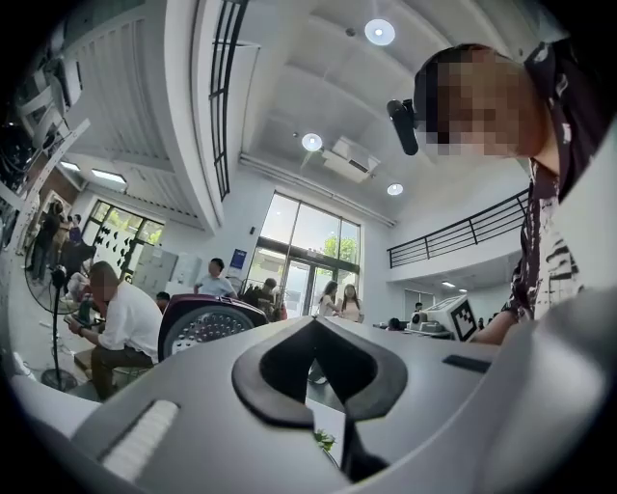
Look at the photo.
Okay, pixel x=369, y=208 versus pixel x=355, y=160: which one's closer to the camera?
pixel x=355, y=160
What's the distance to pixel x=290, y=280 from the camera position, in metres?
4.0
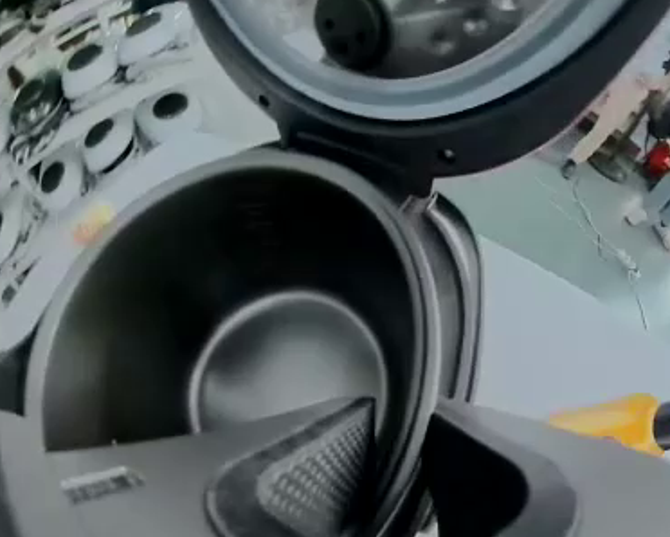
Okay, pixel x=555, y=229 versus pixel x=597, y=397: which one's closer to the camera?
pixel x=597, y=397
What's the distance to pixel x=541, y=244 from the camera position, in metres?
1.2
